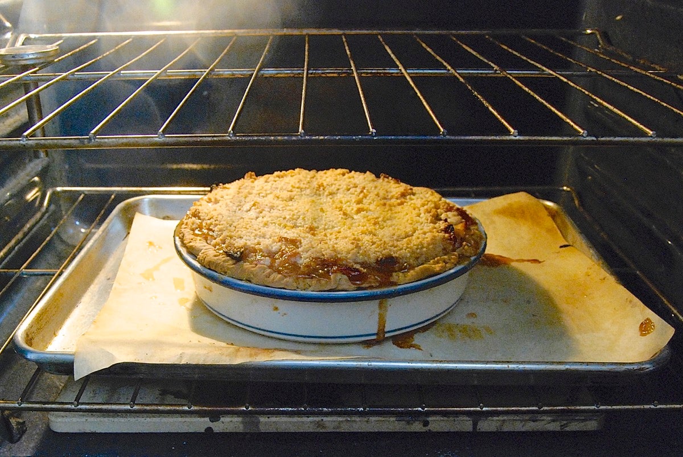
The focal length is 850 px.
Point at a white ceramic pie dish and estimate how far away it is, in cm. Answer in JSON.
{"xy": [330, 306], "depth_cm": 57.5}
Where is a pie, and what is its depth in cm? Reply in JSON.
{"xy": [326, 231], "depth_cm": 62.0}
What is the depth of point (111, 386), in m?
0.605
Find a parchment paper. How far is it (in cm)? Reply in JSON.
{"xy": [479, 328], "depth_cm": 62.8}
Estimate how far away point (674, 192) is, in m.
0.652
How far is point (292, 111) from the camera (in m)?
0.801
